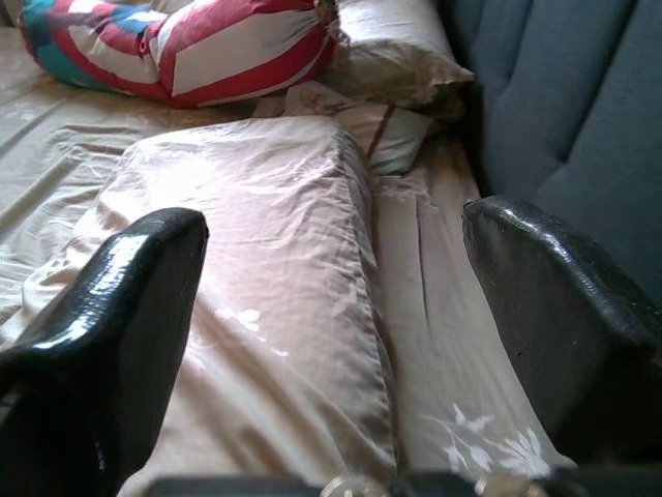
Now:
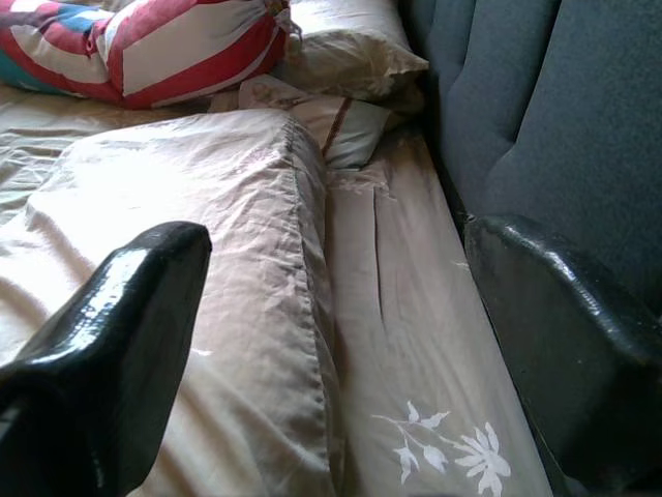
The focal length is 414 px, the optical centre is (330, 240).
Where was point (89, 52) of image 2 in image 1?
[142, 53]
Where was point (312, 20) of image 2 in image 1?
[358, 27]
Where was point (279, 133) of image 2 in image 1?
[331, 141]
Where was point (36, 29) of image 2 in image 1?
[93, 29]
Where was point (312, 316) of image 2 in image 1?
[373, 322]
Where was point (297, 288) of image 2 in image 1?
[358, 295]
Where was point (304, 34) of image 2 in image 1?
[352, 42]
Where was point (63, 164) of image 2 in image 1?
[127, 164]
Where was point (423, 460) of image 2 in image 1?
[470, 459]
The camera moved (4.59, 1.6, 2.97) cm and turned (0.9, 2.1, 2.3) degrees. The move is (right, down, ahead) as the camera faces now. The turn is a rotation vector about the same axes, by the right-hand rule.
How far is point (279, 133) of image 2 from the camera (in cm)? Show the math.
Match in image 1: (331, 141)
Lens distortion: small
Without the rotation = (331, 141) rotated by (-0.9, -2.1, -2.3) degrees = (312, 148)
Parallax in x = 312 - 279 = 33 px
Pixels from centre = 312 - 330 = -18 px
Depth = (focal length * move right - pixels from centre * move ahead) / parallax = (414 * 4.59 - (-18) * 2.97) / 33 = (1900.26 - (-53.46)) / 33 = 1953.72 / 33 = 59.2 cm
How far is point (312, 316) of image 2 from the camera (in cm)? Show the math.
Match in image 1: (373, 322)
Lens distortion: small
Without the rotation = (373, 322) rotated by (-0.9, -2.1, -2.3) degrees = (361, 327)
Parallax in x = 361 - 312 = 49 px
Pixels from centre = 361 - 330 = 31 px
Depth = (focal length * move right - pixels from centre * move ahead) / parallax = (414 * 4.59 - 31 * 2.97) / 49 = (1900.26 - 92.07) / 49 = 1808.19 / 49 = 36.9 cm
